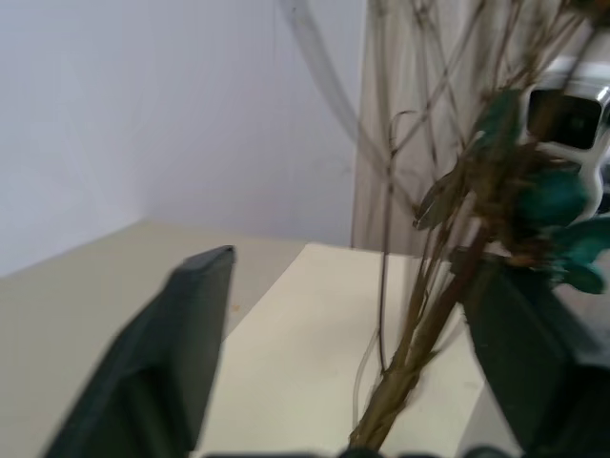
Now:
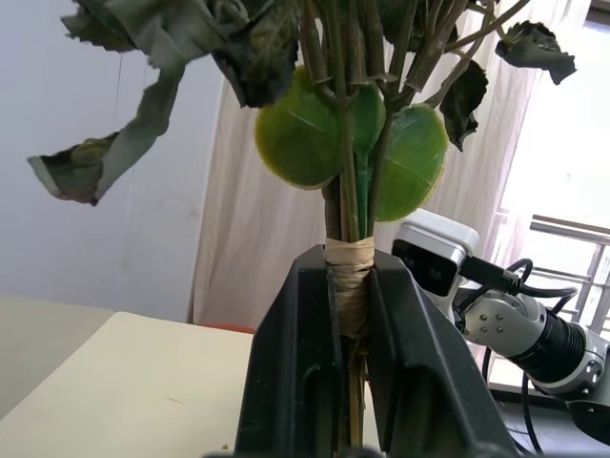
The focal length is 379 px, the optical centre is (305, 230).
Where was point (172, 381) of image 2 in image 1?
[361, 289]
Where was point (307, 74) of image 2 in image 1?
moved
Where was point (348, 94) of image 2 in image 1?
moved
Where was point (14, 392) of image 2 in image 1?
[253, 291]
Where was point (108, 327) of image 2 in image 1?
[302, 253]
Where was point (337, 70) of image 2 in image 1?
moved
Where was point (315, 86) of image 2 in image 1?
moved
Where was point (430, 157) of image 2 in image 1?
moved
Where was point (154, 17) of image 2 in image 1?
out of view
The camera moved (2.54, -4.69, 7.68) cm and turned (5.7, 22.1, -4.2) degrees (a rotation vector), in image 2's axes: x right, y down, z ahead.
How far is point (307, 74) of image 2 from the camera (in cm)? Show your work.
In image 1: it moved, so can't triangulate
Depth ≈ 7.7 cm
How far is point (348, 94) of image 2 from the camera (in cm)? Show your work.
In image 1: it moved, so can't triangulate
Depth ≈ 7.7 cm
